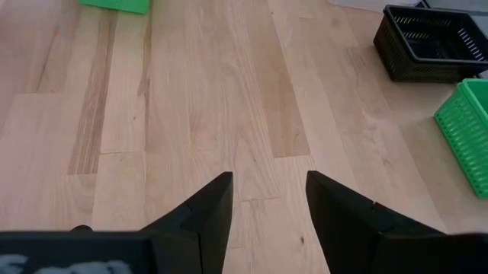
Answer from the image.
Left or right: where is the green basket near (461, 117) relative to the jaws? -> right
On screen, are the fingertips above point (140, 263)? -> yes
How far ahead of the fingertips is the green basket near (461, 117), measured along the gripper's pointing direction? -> about 20.6 cm
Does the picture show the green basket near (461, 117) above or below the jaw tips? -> above
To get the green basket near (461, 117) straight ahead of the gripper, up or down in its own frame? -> down
